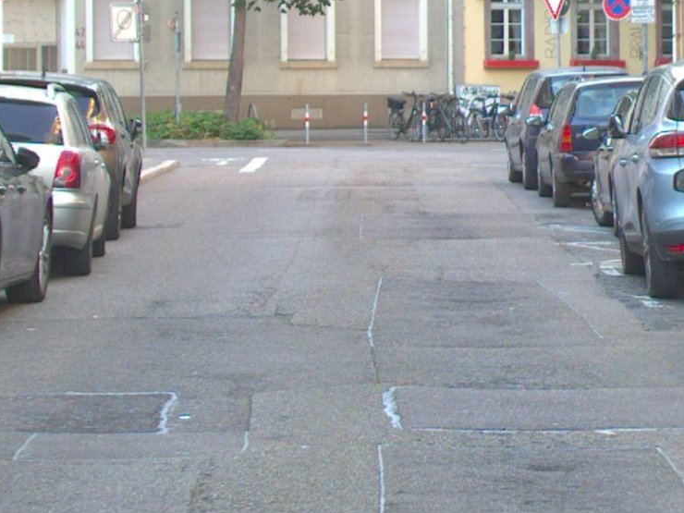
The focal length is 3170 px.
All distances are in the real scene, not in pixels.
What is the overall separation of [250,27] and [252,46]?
0.49m

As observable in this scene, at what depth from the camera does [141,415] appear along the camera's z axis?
14888mm

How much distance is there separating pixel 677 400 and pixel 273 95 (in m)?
63.3

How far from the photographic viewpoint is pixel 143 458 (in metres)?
13.3

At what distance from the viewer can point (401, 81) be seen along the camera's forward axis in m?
79.9

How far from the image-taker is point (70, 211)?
21.7 meters

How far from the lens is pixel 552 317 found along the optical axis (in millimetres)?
20403

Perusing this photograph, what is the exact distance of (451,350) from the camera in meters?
18.3

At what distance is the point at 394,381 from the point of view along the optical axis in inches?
645

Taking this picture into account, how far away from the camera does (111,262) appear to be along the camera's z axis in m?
25.2

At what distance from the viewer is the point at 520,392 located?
53.0 feet

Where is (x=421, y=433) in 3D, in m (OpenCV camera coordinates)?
(0.36, 0.79, 14.14)

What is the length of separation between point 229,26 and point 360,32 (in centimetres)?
341

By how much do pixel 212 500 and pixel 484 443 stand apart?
2280 mm

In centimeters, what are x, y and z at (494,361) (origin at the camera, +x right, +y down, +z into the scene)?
(84, 58, 1751)

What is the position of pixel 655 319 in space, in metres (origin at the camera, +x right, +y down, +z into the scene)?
(2.03, 0.40, 20.48)
